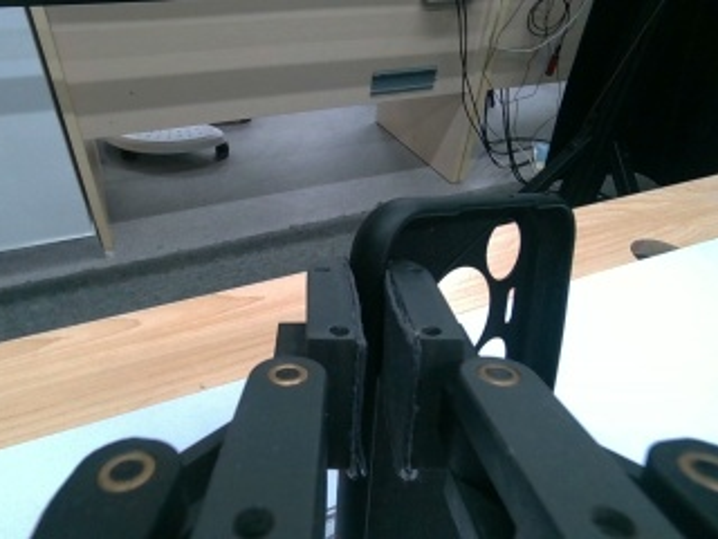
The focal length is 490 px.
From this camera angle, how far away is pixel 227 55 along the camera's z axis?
1161mm

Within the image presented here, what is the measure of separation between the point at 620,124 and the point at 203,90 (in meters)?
1.11

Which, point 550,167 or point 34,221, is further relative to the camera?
point 550,167

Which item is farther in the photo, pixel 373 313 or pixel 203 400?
pixel 203 400

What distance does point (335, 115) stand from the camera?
6.972 ft

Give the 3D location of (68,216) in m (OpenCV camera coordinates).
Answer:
(-0.746, -0.136, 1.184)

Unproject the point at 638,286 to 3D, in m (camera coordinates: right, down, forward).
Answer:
(0.199, 0.012, 0.366)

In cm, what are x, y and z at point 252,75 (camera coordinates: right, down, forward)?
(-27.3, -49.6, 122.1)

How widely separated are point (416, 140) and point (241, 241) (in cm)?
83.8

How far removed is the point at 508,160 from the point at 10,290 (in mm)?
1629

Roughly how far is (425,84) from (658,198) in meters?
1.07

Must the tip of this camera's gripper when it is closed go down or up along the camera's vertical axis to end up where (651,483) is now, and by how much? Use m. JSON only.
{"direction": "down", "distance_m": 0.018}

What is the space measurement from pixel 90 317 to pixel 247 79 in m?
0.71

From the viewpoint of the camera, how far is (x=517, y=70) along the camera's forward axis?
1.58 metres

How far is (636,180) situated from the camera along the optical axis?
1.46 m

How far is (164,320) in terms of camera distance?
32.0cm

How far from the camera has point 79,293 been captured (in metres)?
1.19

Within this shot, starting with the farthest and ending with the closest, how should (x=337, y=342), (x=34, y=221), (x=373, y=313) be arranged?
(x=34, y=221), (x=373, y=313), (x=337, y=342)

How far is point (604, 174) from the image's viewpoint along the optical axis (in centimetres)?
147.1

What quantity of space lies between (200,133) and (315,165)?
1.377 ft

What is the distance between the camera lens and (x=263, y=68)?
1.22 m

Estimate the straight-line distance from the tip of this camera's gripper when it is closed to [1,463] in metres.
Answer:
0.22

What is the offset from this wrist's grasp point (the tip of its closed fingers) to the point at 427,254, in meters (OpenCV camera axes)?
(0.020, -0.012, 0.029)

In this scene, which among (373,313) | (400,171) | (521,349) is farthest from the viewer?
(400,171)

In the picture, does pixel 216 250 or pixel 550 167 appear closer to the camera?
pixel 216 250

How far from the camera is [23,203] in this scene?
1110 millimetres

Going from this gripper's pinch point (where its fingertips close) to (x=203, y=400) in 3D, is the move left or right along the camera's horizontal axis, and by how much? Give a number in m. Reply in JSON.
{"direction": "left", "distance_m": 0.083}
